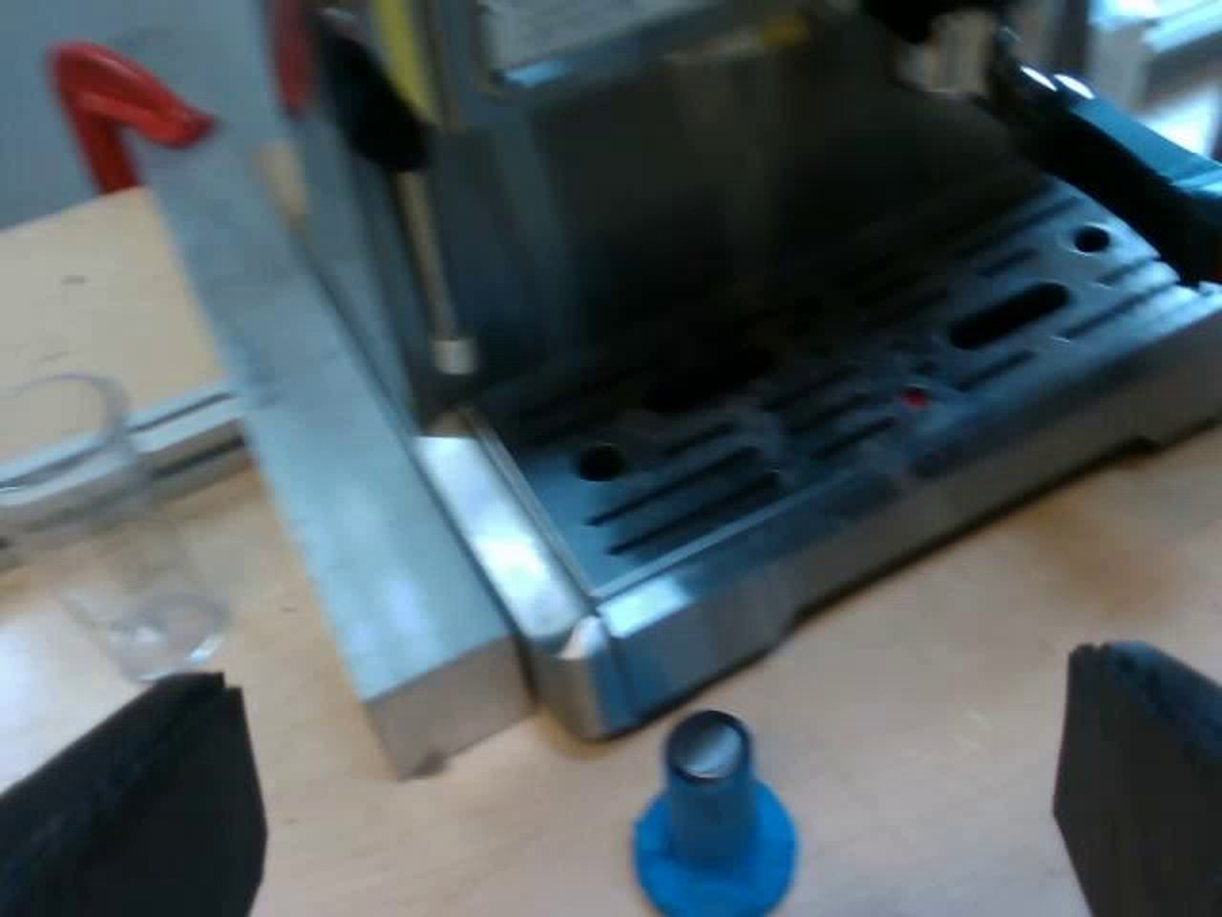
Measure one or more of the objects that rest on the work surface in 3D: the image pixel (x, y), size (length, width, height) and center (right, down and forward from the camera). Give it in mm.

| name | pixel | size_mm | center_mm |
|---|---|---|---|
| metal bar | [419, 633] | [381, 53, 52] | [-134, -30, 509] |

